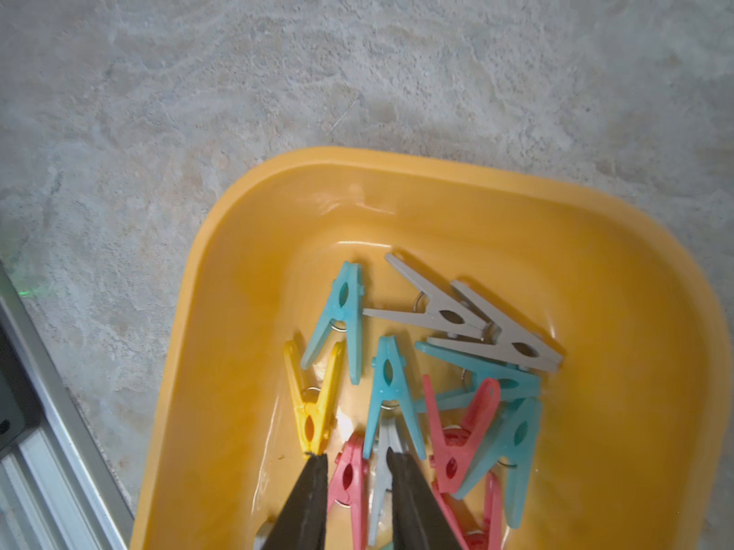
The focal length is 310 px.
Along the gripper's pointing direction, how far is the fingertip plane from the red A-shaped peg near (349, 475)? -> 3.6 centimetres
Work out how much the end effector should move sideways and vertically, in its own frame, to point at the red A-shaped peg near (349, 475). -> left 0.6 centimetres and down 5.7 centimetres
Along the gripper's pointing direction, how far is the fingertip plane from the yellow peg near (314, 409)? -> 4.9 centimetres
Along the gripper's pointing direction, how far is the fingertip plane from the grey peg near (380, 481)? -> 3.0 centimetres
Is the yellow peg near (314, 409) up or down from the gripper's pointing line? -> down
